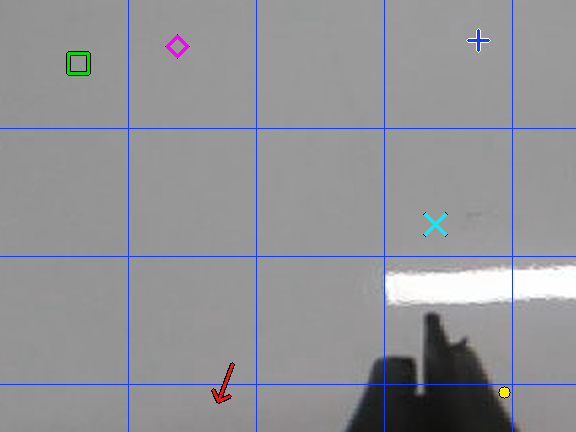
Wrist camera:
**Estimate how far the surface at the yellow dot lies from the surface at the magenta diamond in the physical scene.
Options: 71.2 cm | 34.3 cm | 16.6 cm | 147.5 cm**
16.6 cm

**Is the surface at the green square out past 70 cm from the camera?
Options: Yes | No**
No

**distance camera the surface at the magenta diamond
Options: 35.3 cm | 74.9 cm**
35.3 cm

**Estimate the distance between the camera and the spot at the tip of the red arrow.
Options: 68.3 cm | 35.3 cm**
35.3 cm

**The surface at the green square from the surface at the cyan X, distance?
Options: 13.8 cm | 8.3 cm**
13.8 cm

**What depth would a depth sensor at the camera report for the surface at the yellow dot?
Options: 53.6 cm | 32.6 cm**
32.6 cm

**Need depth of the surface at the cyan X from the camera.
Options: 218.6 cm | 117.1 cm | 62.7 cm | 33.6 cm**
33.6 cm

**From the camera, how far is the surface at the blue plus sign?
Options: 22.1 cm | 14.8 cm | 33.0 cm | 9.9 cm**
33.0 cm

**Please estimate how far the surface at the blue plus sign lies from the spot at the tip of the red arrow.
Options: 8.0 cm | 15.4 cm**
15.4 cm

